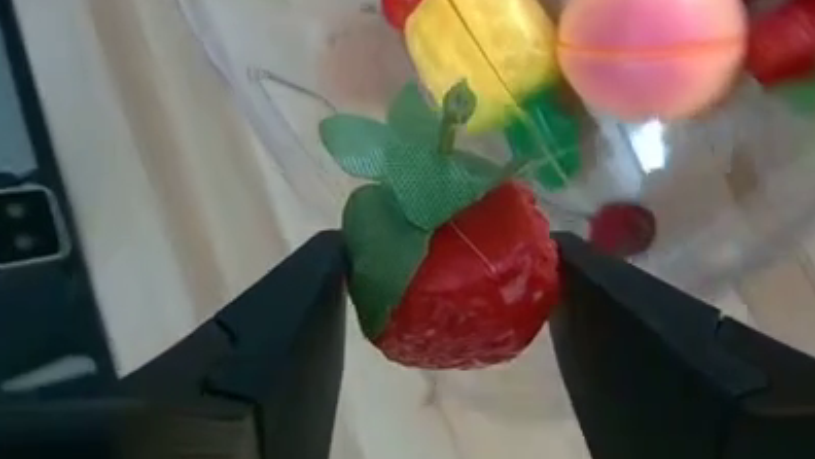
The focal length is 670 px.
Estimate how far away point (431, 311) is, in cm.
9.1
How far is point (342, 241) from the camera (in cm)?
10.0
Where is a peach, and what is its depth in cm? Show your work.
Location: (651, 33)
Edge pixels: (558, 34), (743, 34)
Size in the image = 743 − 558 = 185 px
Actual size ≈ 5.1 cm
Distance from the camera = focal length × actual size ÷ size in the image = 670 × 5.1 ÷ 185 = 18.5 cm
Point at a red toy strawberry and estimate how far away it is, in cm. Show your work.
Location: (445, 227)
Edge pixels: (349, 244), (536, 209)
Size in the image = √((536 − 349)² + (244 − 209)²) = 190 px
Actual size ≈ 2.7 cm
Distance from the camera = focal length × actual size ÷ size in the image = 670 × 2.7 ÷ 190 = 9.5 cm
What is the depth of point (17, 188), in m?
0.364
